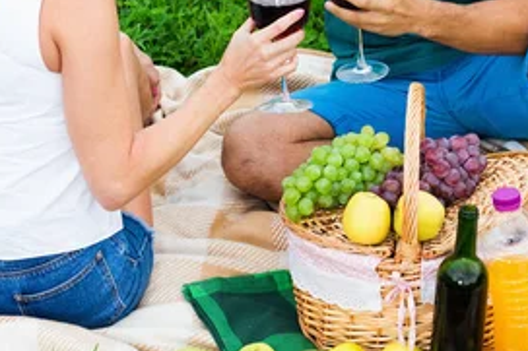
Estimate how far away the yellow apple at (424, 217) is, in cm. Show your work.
Endpoints: (392, 216), (445, 216)
Physical size ≈ 14.5 cm
Apparent size = 445 − 392 = 53 px
Focal length ≈ 1350 px
Depth = focal length × physical size / apparent size = 1350 × 14.5 / 53 = 369.3 cm
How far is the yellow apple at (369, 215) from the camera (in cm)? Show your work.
Endpoints: (365, 191), (365, 246)
Physical size ≈ 14.8 cm
Apparent size = 246 − 191 = 55 px
Depth = focal length × physical size / apparent size = 1350 × 14.8 / 55 = 363.3 cm
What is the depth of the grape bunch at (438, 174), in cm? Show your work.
Endpoints: (376, 187), (483, 175)
Physical size ≈ 30.4 cm
Apparent size = √((483 − 376)² + (187 − 175)²) = 108 px
Depth = focal length × physical size / apparent size = 1350 × 30.4 / 108 = 380.0 cm
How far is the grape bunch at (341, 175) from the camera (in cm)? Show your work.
Endpoints: (281, 211), (393, 146)
Physical size ≈ 36.2 cm
Apparent size = √((393 − 281)² + (211 − 146)²) = 129 px
Depth = focal length × physical size / apparent size = 1350 × 36.2 / 129 = 378.8 cm
